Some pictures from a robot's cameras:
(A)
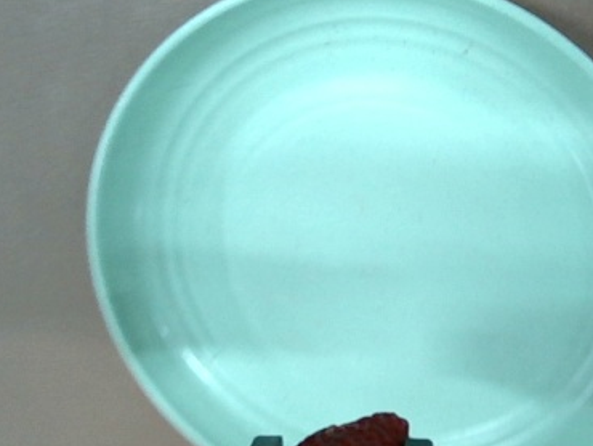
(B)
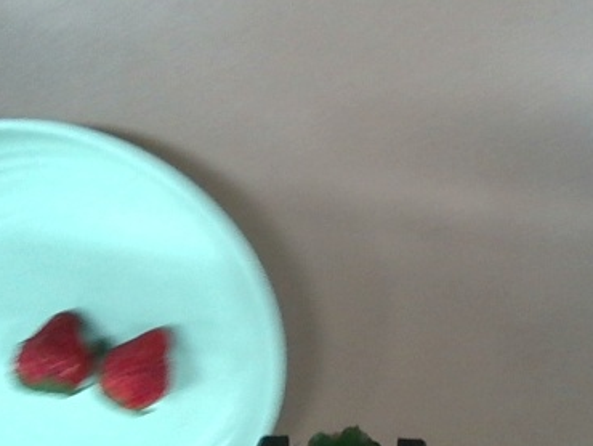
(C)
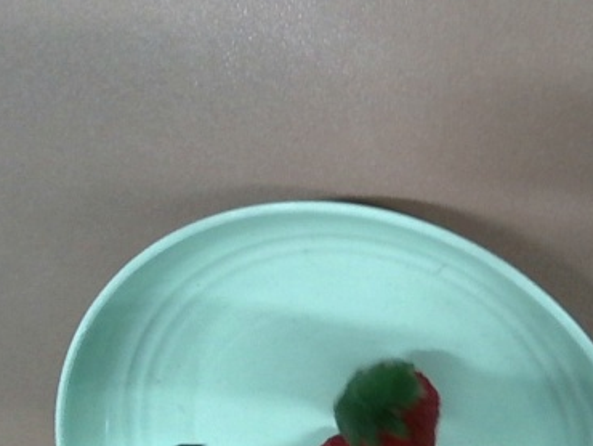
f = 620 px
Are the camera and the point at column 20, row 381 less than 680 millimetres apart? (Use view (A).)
Yes
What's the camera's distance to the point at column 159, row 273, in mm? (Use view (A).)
Roughly 245 millimetres
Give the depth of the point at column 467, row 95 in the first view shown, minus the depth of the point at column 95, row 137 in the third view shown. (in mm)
-31 millimetres
